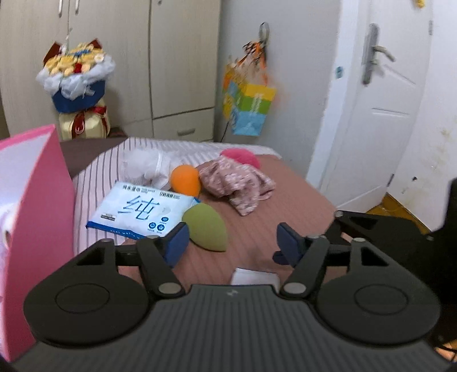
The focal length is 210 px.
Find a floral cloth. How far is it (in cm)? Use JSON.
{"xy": [237, 184], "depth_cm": 24.0}
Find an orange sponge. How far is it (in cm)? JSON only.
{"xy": [186, 180], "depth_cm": 26.2}
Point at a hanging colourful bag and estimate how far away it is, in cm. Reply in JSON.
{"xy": [248, 109], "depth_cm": 68.7}
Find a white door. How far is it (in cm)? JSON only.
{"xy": [380, 100], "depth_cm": 64.2}
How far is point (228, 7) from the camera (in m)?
0.80
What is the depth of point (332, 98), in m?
0.53
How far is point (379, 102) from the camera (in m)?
0.64
